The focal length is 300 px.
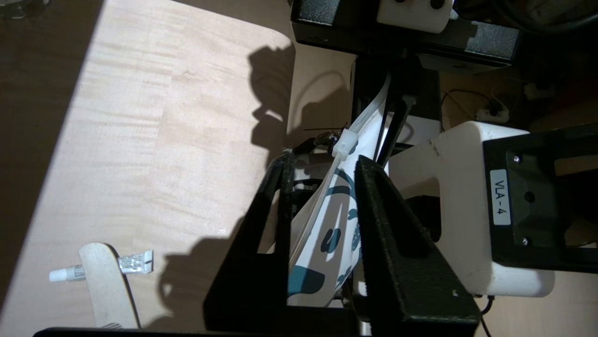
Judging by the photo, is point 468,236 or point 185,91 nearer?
point 468,236

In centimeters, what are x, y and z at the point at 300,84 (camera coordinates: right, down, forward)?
(0.0, -34.7, 118.5)

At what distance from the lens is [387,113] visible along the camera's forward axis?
15.9 centimetres

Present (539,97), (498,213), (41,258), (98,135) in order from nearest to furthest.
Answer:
1. (498,213)
2. (41,258)
3. (98,135)
4. (539,97)

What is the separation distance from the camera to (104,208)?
26.0 cm

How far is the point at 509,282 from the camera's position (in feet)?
0.69

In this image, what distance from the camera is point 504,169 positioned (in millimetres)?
216

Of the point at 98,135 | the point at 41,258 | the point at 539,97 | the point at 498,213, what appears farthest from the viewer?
the point at 539,97

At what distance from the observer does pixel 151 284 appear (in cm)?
25.8

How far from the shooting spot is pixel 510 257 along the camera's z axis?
7.97 inches

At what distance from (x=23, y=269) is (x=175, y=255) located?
0.11 m

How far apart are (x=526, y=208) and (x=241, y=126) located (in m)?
0.25

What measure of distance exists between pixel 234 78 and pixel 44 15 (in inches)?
7.06

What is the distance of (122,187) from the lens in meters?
0.27

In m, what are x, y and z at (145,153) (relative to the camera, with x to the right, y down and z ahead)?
(-0.143, -0.019, 0.280)

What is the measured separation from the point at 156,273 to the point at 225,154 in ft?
0.40

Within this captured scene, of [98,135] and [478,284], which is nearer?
[478,284]

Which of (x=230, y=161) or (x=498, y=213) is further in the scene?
(x=230, y=161)

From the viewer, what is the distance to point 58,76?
27.3 centimetres

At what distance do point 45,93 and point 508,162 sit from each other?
38.2cm

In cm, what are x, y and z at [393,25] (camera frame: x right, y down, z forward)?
(4.1, -6.6, 13.5)

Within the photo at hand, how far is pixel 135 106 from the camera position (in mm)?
287

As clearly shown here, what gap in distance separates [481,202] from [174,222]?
25.3 cm
